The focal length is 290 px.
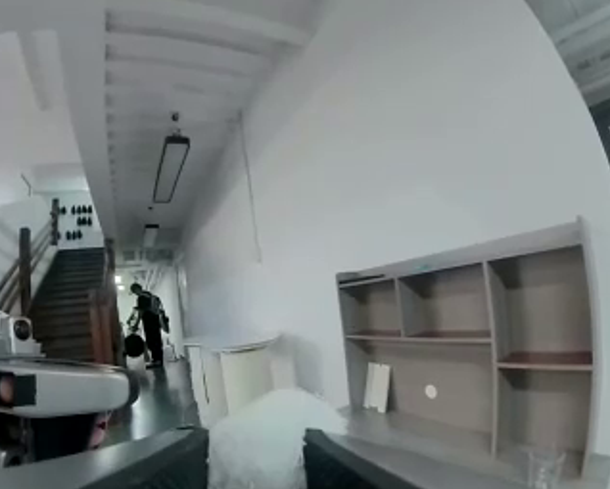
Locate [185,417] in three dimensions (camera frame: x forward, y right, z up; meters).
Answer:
(2.270, -1.113, -1.623)

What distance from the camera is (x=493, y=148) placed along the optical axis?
0.828m

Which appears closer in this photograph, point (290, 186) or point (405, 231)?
point (405, 231)

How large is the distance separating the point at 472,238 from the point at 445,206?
0.149m

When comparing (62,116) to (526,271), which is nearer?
(526,271)

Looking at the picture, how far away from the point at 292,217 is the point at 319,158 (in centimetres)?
41.5

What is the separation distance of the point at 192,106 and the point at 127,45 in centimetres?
78.9

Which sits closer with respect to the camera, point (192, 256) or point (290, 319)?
point (290, 319)

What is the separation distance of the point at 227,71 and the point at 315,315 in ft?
6.097

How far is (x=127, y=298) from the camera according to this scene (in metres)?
5.097

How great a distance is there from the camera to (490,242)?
2.766 ft

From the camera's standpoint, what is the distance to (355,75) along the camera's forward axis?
132.1 cm

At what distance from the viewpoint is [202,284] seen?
361.1 centimetres

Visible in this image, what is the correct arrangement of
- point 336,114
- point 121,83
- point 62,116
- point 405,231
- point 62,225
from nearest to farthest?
point 405,231, point 336,114, point 121,83, point 62,116, point 62,225

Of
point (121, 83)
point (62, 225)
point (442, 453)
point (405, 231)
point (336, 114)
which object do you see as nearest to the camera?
point (442, 453)

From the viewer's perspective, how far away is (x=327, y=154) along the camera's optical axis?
152.7 cm

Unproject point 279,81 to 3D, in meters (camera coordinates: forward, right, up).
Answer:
(1.926, -0.157, 1.145)

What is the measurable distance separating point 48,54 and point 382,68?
3610 millimetres

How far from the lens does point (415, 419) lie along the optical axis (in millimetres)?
988

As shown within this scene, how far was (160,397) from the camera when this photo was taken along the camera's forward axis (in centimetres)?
284.6

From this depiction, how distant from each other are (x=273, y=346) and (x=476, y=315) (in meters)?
1.508

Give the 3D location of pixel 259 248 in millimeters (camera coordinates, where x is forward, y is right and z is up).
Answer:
(2208, -345, -25)

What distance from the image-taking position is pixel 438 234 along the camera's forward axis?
1006 mm
